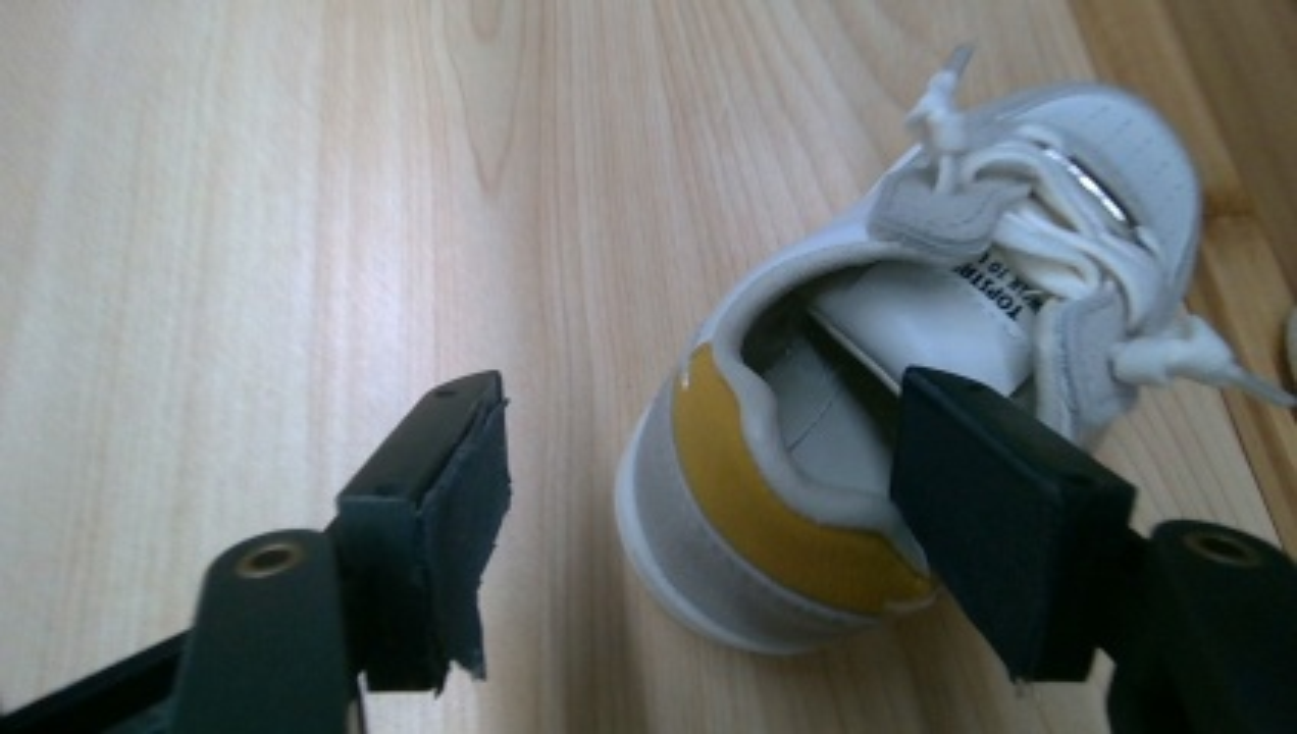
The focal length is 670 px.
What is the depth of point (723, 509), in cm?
10.6
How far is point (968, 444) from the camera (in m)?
0.076
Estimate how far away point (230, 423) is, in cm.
14.4
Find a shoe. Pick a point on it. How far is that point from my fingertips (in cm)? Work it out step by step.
Where the fingertips would meet: at (700, 405), depth ≈ 11.2 cm
Shoe: at (998, 273), depth ≈ 10.7 cm
Forward = object depth − fingertip depth = 10.7 − 11.2 = -0.5 cm
Right of the fingertips ≈ 4.8 cm
Down from the fingertips ≈ -2.1 cm
Straight-line distance = √(forward² + right² + down²) = √((-0.5)² + 4.8² + (-2.1)²) = 5.3 cm
